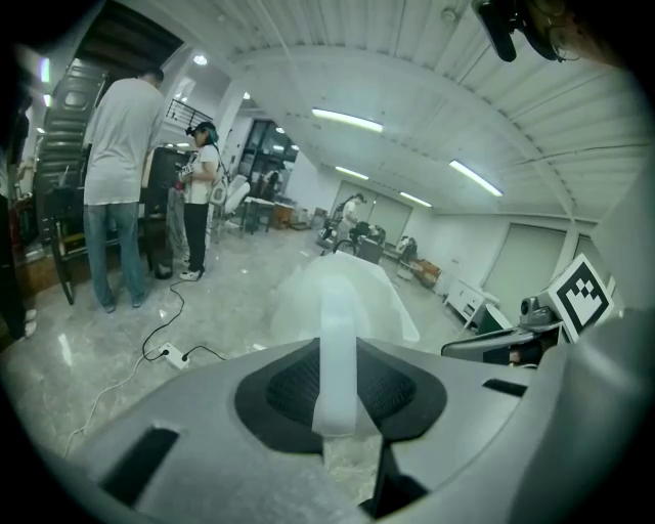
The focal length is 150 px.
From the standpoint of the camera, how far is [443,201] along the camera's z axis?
13.792 ft

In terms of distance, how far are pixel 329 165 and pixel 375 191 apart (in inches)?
81.98

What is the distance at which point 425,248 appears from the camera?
227.61 inches

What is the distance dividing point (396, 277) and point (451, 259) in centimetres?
197.7

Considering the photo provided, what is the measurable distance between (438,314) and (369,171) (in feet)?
15.291

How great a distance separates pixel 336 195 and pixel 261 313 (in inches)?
214.86

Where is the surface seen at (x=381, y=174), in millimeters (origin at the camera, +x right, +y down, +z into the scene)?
(1590, -2925, 4541)

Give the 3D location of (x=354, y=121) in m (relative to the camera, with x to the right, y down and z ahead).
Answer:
(0.350, -2.254, 1.927)

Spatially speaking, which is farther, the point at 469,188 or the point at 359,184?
the point at 359,184

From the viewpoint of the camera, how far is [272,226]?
452.1 centimetres

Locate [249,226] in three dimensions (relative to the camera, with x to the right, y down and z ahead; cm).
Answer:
(-194.5, -87.5, 333.4)

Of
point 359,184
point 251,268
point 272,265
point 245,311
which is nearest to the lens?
point 245,311

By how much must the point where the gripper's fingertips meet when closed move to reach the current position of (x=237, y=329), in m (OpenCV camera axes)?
(-0.760, 0.466, 0.966)

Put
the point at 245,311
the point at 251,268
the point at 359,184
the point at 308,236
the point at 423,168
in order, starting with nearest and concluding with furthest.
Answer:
the point at 245,311, the point at 251,268, the point at 423,168, the point at 308,236, the point at 359,184

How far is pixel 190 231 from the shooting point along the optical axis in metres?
1.193

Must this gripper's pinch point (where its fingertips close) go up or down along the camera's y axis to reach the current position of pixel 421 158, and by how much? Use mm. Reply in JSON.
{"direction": "up", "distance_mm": 2329}

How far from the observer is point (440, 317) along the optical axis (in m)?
2.654

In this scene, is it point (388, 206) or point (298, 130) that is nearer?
point (298, 130)

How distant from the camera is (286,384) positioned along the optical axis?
0.217 ft

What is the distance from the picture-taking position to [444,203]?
4314 millimetres

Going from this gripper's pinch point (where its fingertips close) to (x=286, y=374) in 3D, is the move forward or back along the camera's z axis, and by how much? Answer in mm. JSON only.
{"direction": "back", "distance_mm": 43}

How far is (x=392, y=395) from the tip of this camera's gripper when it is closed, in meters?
0.053

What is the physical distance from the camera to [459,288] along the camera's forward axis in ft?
10.119

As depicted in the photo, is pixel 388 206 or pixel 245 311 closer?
pixel 245 311

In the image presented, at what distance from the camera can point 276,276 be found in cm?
203.8

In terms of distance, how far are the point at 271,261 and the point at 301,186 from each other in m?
4.596

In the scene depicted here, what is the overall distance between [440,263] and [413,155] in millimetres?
3595
